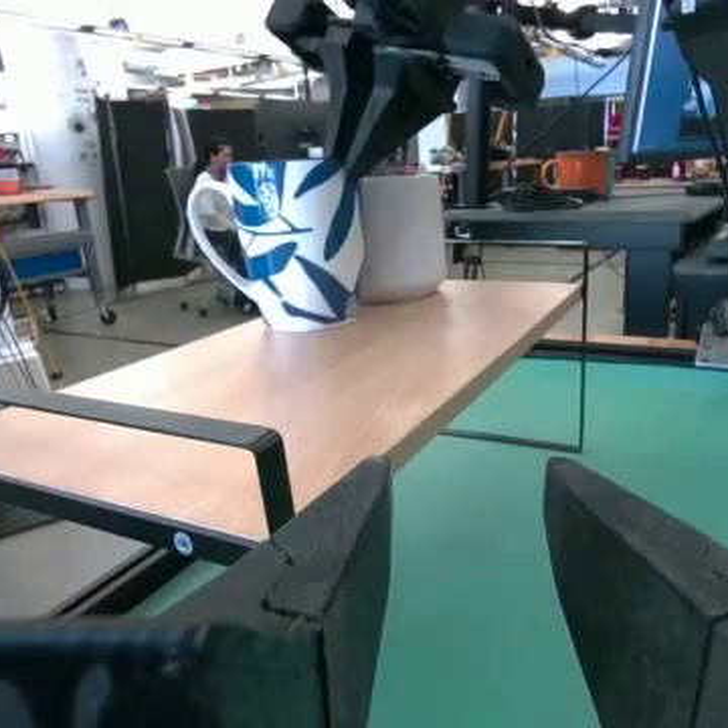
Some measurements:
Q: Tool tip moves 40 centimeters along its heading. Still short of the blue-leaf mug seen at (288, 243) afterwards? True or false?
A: False
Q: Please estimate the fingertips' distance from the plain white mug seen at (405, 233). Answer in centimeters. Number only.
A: 39
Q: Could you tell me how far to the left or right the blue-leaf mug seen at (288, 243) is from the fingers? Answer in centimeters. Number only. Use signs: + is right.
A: -9
